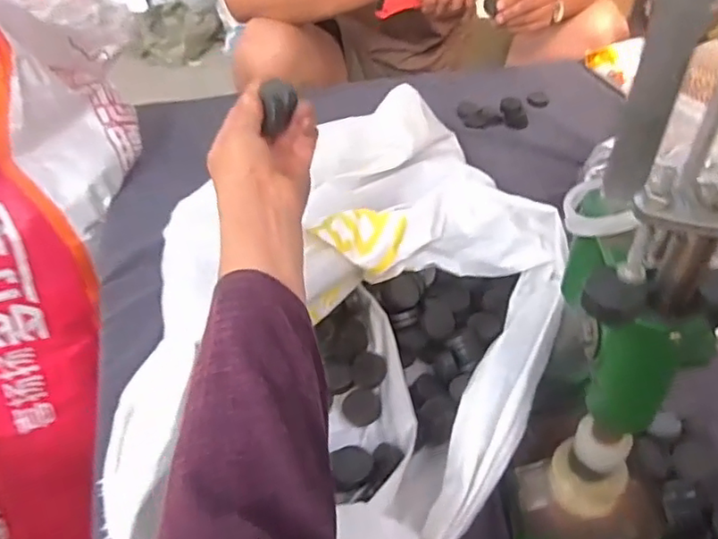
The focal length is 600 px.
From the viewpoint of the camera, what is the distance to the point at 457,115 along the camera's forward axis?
3.012 feet

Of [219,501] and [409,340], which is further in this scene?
[409,340]

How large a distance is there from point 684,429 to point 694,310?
0.673ft

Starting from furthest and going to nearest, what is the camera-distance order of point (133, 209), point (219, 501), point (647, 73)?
point (133, 209)
point (647, 73)
point (219, 501)

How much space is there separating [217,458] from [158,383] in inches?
7.03

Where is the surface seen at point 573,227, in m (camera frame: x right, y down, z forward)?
(0.150, -0.029, 0.403)

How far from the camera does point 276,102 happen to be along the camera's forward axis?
488 millimetres

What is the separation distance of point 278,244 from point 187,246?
26.0 centimetres

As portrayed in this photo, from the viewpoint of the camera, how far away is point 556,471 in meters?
0.426

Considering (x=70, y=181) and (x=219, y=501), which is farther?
(x=70, y=181)

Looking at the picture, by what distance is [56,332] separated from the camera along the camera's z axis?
0.790 meters

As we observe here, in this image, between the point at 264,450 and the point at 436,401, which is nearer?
the point at 264,450

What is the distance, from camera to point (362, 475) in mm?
471

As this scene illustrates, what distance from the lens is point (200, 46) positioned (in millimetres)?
2347

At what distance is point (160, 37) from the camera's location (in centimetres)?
227.4

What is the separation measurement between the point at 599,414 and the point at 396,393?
194 mm

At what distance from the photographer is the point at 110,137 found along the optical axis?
2.607 ft

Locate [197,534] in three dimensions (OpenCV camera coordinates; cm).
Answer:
(-7.2, 12.1, 27.5)

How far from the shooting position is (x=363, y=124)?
2.172ft

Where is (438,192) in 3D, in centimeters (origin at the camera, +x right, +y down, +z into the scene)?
(7.5, -6.9, 55.0)

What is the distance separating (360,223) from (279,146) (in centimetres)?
9.0

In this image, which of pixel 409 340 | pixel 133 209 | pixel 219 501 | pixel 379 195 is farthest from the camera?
pixel 133 209

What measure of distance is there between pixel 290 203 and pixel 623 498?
32.9 centimetres
